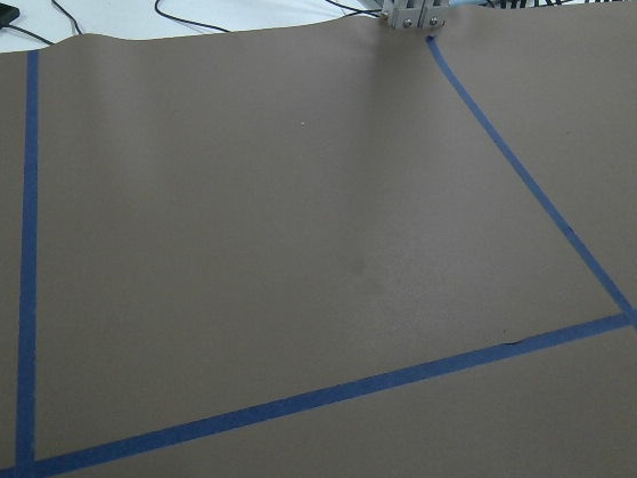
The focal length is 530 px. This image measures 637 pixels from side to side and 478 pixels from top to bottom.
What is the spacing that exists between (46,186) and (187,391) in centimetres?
20.6

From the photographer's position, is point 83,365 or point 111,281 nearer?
point 83,365

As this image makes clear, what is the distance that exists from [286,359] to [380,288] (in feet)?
0.286

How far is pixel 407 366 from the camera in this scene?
344 millimetres

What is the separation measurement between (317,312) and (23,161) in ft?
0.875

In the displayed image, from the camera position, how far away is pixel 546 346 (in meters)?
0.364

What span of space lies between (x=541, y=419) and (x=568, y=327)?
0.246 ft

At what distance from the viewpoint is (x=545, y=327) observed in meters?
0.373

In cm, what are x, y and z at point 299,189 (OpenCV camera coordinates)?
(-1.6, -4.0, 42.9)

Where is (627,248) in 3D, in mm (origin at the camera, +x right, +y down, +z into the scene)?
(245, 7, 427)

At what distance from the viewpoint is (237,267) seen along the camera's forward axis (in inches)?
14.83

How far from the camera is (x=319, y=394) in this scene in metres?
0.326

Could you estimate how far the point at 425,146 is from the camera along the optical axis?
18.75 inches

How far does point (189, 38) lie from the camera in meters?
0.540

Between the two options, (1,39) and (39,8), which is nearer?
(1,39)

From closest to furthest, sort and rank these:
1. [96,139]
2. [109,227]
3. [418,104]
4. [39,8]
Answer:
[109,227] < [96,139] < [418,104] < [39,8]

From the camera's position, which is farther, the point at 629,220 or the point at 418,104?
the point at 418,104

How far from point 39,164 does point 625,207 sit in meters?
0.486

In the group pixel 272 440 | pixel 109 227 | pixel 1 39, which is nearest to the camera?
pixel 272 440

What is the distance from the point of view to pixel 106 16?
74.4 centimetres

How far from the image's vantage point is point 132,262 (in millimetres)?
369

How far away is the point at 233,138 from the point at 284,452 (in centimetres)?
26.7

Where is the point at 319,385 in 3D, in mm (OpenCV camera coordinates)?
(1, 91, 330)
